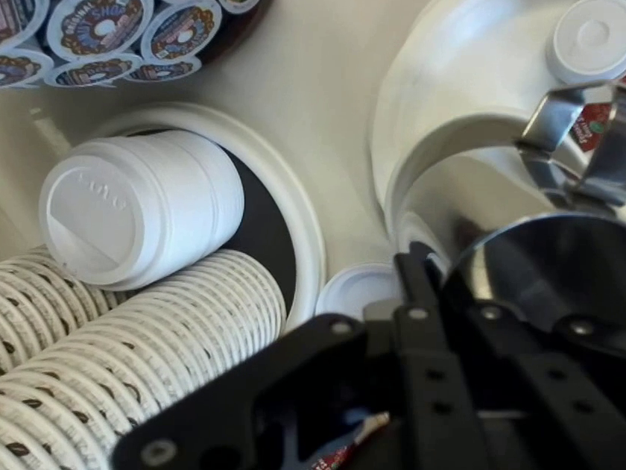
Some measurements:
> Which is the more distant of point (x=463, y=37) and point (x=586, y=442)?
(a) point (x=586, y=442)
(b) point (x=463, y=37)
b
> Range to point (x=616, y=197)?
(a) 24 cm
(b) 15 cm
b
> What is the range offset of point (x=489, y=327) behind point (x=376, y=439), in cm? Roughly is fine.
3 cm.
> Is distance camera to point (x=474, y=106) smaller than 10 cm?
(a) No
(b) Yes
a
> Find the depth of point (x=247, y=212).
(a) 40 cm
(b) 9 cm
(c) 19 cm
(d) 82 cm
a
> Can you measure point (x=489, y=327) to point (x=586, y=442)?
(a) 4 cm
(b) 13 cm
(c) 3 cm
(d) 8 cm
a
